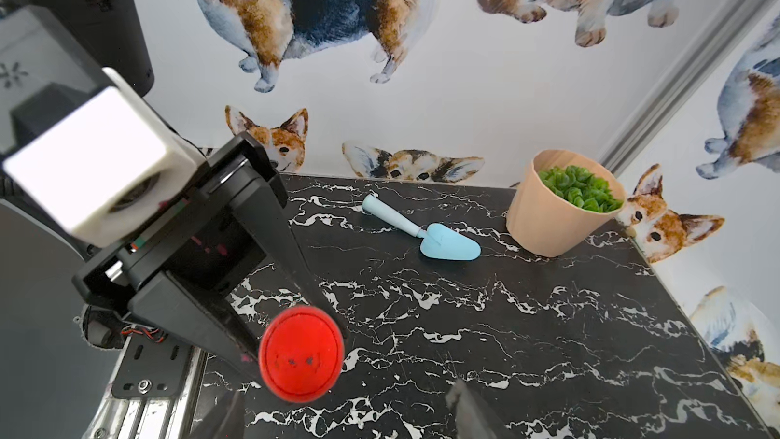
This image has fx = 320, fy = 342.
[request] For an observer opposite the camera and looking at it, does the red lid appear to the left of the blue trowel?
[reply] no
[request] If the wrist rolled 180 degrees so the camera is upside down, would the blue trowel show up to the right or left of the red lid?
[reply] left
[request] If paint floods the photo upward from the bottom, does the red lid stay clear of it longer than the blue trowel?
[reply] no
